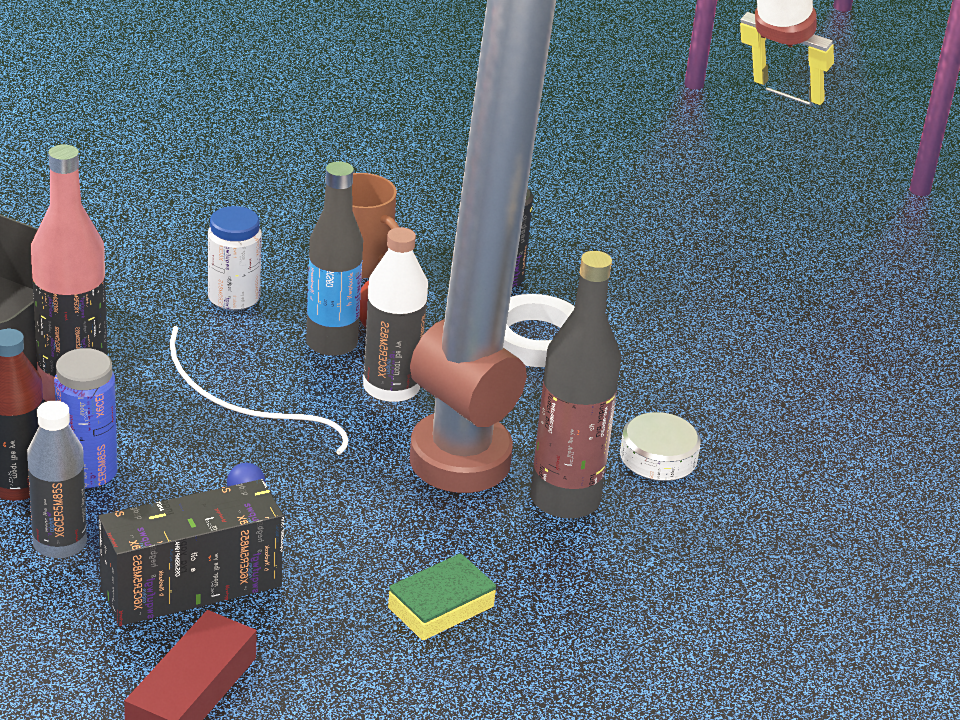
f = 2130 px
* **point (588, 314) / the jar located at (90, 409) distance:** 0.51 m
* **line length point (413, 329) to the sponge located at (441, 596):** 0.36 m
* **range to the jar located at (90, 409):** 2.15 m
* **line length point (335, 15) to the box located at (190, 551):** 1.29 m
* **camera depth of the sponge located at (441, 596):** 2.08 m
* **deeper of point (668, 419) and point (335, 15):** Point (335, 15)
